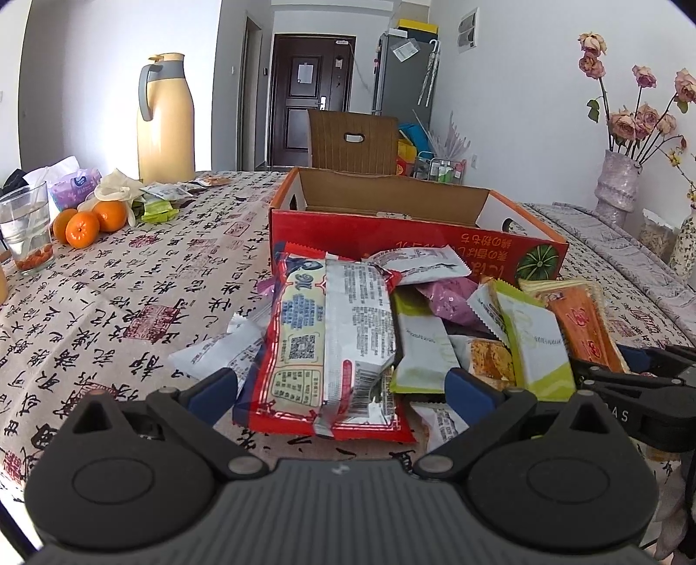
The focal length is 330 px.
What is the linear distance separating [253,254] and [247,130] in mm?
3823

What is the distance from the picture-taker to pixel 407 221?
0.924ft

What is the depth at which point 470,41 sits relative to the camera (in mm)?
1675

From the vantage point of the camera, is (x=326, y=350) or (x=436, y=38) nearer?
(x=326, y=350)

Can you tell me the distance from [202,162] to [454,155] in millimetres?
2099

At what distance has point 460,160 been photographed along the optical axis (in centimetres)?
207.6

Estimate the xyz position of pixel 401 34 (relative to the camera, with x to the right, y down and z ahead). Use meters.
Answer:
(0.562, -2.422, 2.329)

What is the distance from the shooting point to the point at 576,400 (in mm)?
74

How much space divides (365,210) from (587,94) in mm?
1089

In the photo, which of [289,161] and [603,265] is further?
[289,161]

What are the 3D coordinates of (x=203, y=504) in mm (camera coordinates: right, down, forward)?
(-24, 38, 44)

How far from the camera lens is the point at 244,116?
11.166 feet

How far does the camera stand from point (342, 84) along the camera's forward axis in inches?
157.47

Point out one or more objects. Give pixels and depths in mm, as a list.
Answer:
- big red-edged packet [322,347]: 171 mm

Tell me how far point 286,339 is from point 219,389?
2.51 inches

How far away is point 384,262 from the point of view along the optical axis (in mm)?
270

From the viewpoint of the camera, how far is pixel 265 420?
0.463 feet

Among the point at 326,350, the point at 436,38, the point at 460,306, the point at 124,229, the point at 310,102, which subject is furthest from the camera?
the point at 310,102
